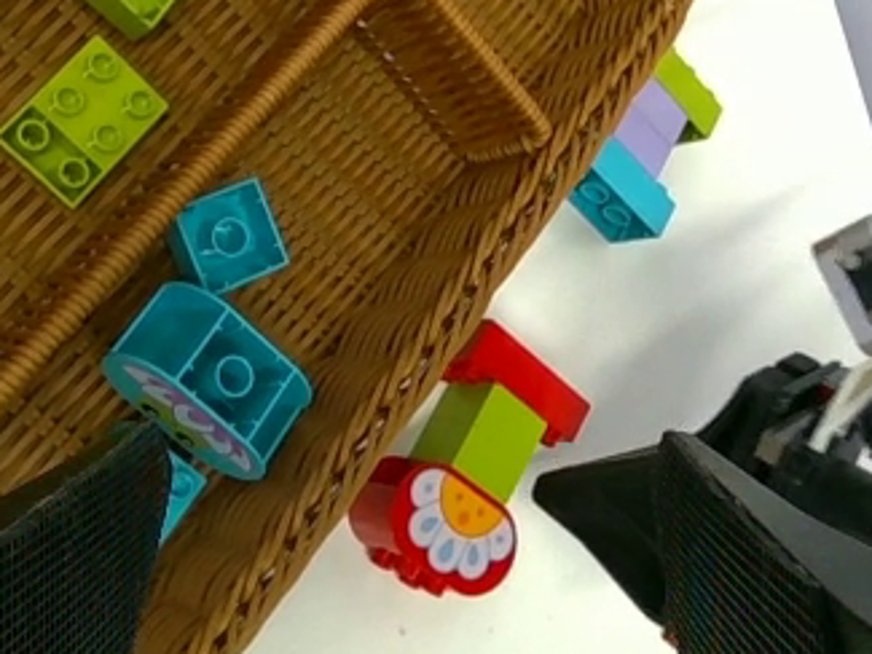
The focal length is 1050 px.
Q: If this photo were rotated a quarter turn counterclockwise, would the cyan lego at [226, 245] end up below or above the yellow-green lego at [89, 113]? Format: JSON
A: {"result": "above"}
Q: If a vertical line is drawn on the image halfway between the cyan lego at [226, 245] and the yellow-green lego at [89, 113], is the yellow-green lego at [89, 113] to its left or right? Format: JSON
A: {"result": "left"}
Q: Calling sorted(objects, key=lambda o: o.y) on pixel coordinates with y pointing down, which is last, the yellow-green lego at [89, 113] or the cyan lego at [226, 245]? Format: JSON
A: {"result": "the cyan lego"}
